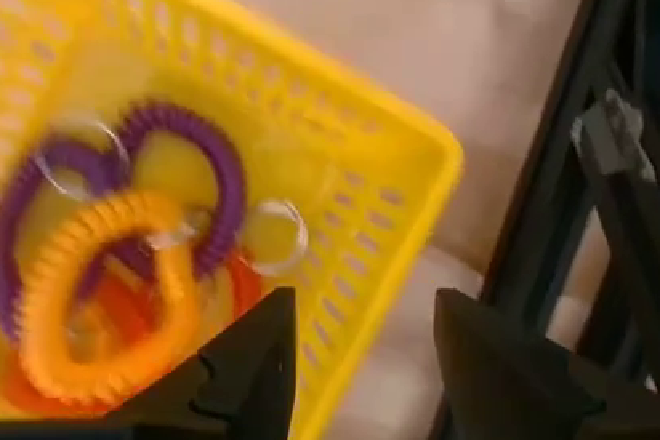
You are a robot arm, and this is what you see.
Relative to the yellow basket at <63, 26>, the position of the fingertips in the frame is lower.
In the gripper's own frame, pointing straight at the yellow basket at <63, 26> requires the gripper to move up.
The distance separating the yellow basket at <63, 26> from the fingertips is 11.6 centimeters.
